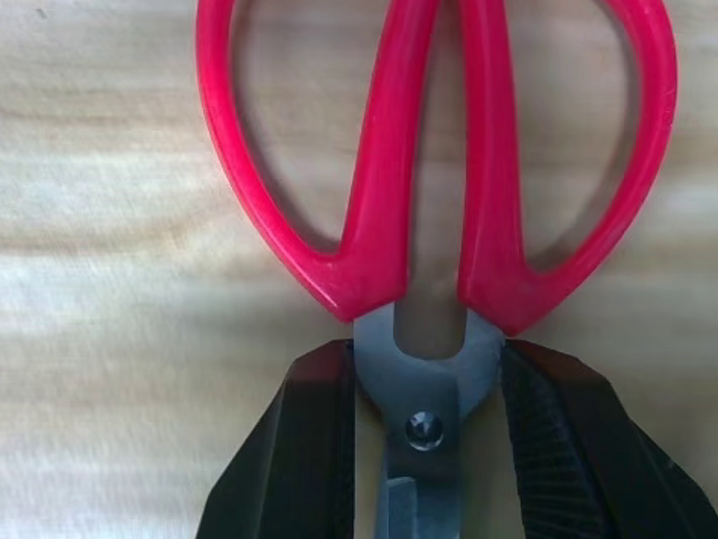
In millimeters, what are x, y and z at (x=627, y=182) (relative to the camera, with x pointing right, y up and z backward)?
(47, 15, -104)

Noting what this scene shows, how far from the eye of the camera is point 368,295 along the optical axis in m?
0.10

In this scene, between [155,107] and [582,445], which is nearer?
[582,445]

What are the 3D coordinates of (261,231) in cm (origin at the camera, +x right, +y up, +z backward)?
(-1.6, 0.6, -9.9)

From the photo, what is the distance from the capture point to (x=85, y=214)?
0.10 meters

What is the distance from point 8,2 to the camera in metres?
0.11

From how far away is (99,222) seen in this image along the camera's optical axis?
10.4 centimetres

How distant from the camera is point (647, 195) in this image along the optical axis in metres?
0.10

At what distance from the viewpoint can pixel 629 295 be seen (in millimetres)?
105

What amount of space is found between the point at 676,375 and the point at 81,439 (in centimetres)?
10.3

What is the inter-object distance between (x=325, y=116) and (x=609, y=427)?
69 millimetres

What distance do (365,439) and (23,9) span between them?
3.80 inches

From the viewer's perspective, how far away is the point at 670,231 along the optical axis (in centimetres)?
10.9

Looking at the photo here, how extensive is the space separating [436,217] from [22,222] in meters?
0.07

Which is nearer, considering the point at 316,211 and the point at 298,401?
the point at 298,401

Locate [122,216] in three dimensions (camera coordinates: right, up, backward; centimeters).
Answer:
(-4.1, 0.9, -10.4)

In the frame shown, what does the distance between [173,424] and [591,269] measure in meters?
0.07

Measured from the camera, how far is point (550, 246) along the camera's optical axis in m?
0.10

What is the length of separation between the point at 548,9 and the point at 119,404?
105mm

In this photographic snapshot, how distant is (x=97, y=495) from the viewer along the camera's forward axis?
9.7cm
